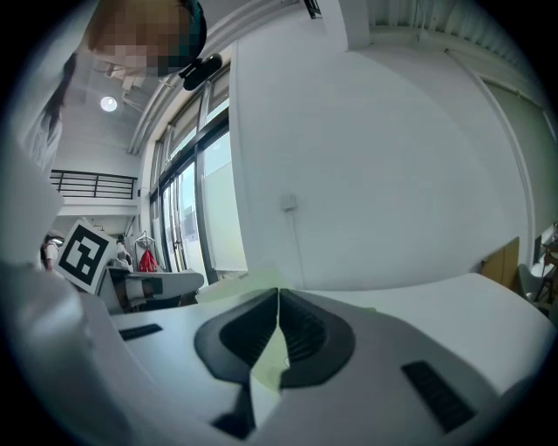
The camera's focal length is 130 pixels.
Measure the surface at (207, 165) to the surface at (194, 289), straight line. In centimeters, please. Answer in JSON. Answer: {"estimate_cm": 192.8}
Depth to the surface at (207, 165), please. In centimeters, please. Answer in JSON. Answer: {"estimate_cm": 160.6}
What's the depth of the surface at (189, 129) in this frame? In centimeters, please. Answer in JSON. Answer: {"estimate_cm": 200.9}
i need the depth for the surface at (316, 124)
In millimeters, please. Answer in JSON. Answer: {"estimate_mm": 655}
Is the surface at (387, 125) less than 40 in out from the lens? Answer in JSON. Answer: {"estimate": true}
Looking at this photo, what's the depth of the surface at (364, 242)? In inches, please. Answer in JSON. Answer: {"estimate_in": 22.3}
